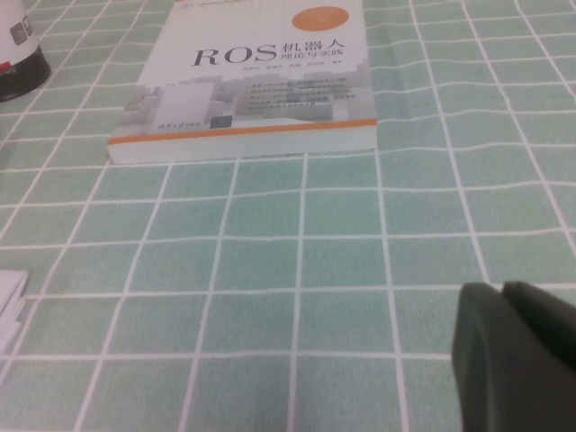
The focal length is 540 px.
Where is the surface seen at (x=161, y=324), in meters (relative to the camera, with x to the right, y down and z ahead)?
(-0.061, 0.053, 0.279)

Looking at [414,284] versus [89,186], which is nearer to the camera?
[414,284]

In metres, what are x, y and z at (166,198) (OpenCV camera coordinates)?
(-0.075, -0.016, 0.355)

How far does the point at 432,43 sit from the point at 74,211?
12.80 inches

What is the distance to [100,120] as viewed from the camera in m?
0.44

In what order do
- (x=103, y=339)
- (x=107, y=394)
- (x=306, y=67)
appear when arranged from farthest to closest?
1. (x=306, y=67)
2. (x=103, y=339)
3. (x=107, y=394)

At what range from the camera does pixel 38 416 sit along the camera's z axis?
0.25 m

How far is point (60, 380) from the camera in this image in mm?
262

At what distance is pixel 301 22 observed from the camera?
1.607 feet

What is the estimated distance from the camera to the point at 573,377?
7.6 cm

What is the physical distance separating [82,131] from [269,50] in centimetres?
16.6

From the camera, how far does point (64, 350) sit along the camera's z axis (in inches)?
10.80

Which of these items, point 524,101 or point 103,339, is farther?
point 524,101

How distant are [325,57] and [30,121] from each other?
246mm

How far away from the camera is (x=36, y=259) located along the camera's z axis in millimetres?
326

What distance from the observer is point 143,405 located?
247 mm

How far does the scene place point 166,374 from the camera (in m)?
0.26

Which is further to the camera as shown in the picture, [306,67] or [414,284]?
[306,67]

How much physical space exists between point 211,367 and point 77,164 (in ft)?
0.69

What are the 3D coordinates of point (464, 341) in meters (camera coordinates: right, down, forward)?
(0.038, 0.025, 0.112)

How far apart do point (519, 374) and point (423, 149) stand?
0.987 feet

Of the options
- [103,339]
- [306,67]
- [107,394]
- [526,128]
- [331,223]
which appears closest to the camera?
[107,394]

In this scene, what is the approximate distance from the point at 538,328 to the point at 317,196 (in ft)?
0.82
